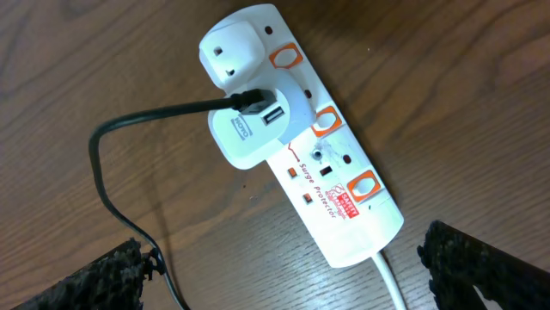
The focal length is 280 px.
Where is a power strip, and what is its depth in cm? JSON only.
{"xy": [325, 172], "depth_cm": 20.8}
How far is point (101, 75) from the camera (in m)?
0.275
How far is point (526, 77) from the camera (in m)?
0.195
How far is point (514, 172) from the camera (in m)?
0.200
